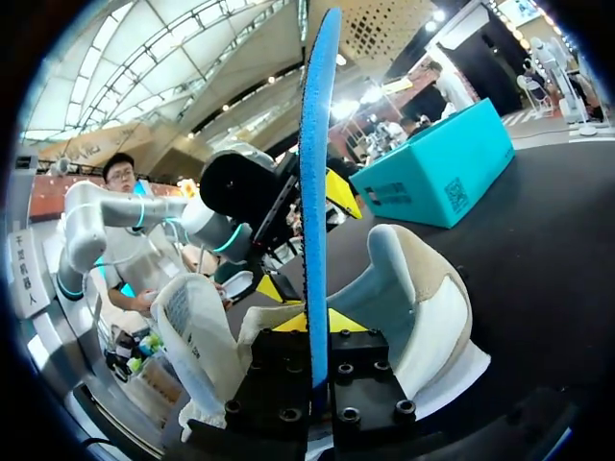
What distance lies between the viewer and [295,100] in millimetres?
5754

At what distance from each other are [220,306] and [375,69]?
6.95m

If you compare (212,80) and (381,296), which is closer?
(381,296)

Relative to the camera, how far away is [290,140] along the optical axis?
251.67 inches

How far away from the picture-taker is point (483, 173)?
26.0cm

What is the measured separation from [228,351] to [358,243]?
0.42m

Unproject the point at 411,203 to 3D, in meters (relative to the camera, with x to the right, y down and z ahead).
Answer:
(0.165, -0.060, 0.339)

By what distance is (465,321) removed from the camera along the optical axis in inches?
3.23

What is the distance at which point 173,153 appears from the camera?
4476 mm

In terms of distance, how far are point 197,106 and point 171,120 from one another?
33.76 inches

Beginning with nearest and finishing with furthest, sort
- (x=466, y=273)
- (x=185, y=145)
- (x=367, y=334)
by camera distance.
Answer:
1. (x=367, y=334)
2. (x=466, y=273)
3. (x=185, y=145)

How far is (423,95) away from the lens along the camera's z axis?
414.3cm

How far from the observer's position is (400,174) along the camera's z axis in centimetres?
31.4

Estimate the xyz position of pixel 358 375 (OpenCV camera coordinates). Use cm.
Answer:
(1.5, 5.3, 6.4)

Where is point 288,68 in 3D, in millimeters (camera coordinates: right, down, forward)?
(-1014, -5254, 4668)

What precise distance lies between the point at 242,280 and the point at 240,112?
5892 mm

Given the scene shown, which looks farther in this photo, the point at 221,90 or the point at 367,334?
the point at 221,90

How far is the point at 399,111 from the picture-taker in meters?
4.82

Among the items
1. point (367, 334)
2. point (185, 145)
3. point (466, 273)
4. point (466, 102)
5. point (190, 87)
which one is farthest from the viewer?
point (185, 145)

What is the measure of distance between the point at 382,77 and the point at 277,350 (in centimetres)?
690.0

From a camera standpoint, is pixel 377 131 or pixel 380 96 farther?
pixel 380 96

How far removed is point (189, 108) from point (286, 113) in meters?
3.30

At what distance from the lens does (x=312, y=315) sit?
0.07 m
